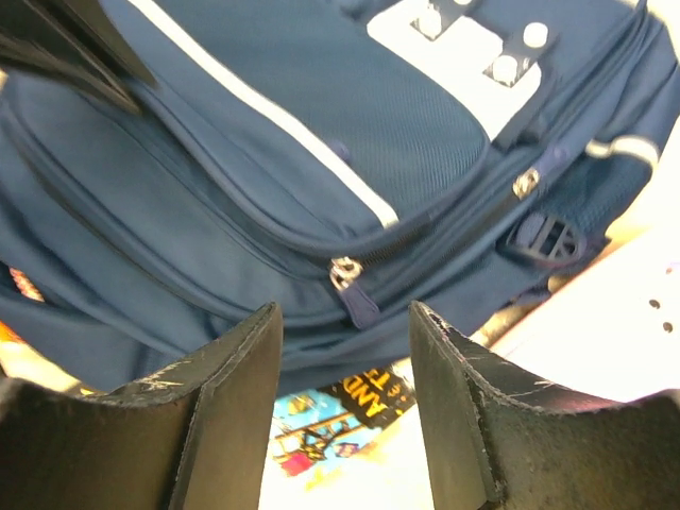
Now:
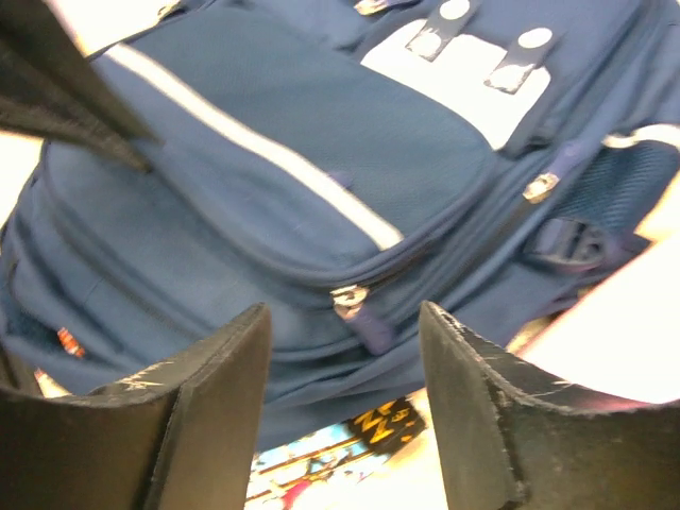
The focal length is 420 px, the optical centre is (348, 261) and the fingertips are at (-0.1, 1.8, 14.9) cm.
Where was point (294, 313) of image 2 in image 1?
[287, 280]
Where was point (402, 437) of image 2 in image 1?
[396, 410]
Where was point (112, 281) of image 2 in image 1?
[89, 226]
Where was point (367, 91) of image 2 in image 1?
[371, 64]
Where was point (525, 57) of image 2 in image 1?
[524, 53]
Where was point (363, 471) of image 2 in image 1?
[358, 442]
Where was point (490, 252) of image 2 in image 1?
[474, 239]
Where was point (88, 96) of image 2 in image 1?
[87, 30]
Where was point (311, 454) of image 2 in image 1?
[308, 427]
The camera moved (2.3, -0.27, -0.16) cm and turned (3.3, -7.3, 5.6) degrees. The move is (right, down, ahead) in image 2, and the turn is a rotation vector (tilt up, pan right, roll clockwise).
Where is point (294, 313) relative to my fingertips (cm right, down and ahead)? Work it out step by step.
Match in image 1: (287, 280)
Lens distortion: small
With the camera's turn undone = (287, 280) rotated by (-3.3, 7.3, -5.6) degrees = (344, 307)
Parallax in x = 344 - 294 = 50 px
Pixels from centre = 344 - 348 = -4 px
Depth = (focal length × move right - pixels from centre × move ahead) / parallax = (420 × 2.3 - (-4) × (-0.16)) / 50 = (966 - 0.64) / 50 = 965.36 / 50 = 19.3 cm
Right of the camera = (x - centre x) × depth / focal length = (294 - 348) × 19.3 / 420 = -2.5 cm
Down from the camera = (y - centre y) × depth / focal length = (313 - 261) × 19.3 / 420 = 2.4 cm
From the fingertips = (right, down, depth) - fingertips = (-2.5, 2.4, 19.3) - (-0.1, 1.8, 14.9) = (-2.4, 0.6, 4.4) cm
Would the fingertips close on that exact spot? no
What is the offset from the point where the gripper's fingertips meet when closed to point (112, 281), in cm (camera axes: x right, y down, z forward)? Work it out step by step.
Match in image 1: (89, 226)
Lens distortion: small
With the camera's turn undone = (89, 226) rotated by (-3.3, 7.3, -5.6) degrees = (157, 273)
Parallax in x = 157 - 112 = 45 px
Pixels from centre = 157 - 348 = -191 px
Depth = (focal length × move right - pixels from centre × move ahead) / parallax = (420 × 2.3 - (-191) × (-0.16)) / 45 = (966 - 30.56) / 45 = 935.44 / 45 = 20.8 cm
Right of the camera ≈ -11.9 cm
Down from the camera ≈ 1.0 cm
From the fingertips = (right, down, depth) - fingertips = (-11.9, 1.0, 20.8) - (-0.1, 1.8, 14.9) = (-11.8, -0.8, 5.9) cm
Would the fingertips close on that exact spot? no
